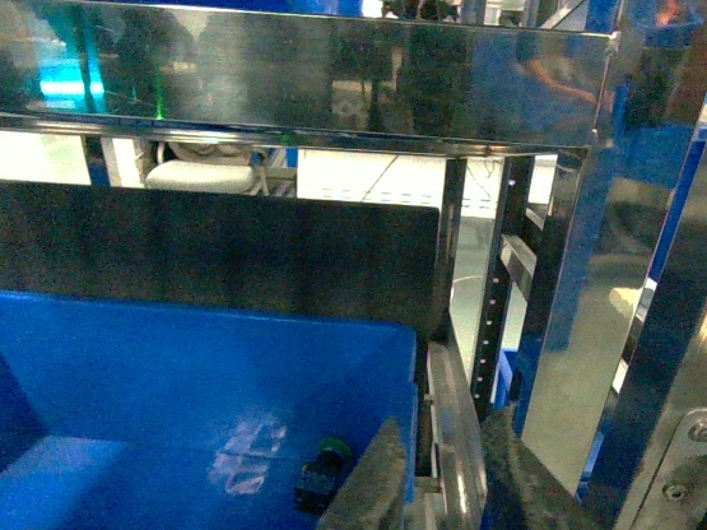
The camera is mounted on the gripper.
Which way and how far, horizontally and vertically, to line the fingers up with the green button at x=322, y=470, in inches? 4 inches to the left, 12 inches down
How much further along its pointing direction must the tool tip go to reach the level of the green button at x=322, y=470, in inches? 11 inches
